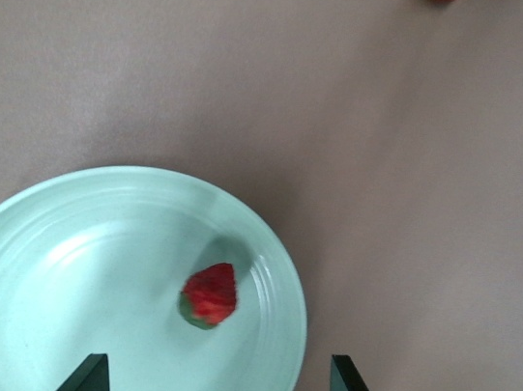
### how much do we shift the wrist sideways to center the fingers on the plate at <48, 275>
9.6 cm to the left

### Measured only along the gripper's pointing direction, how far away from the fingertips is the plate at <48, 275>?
4.1 cm

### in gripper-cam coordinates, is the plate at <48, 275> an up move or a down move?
up

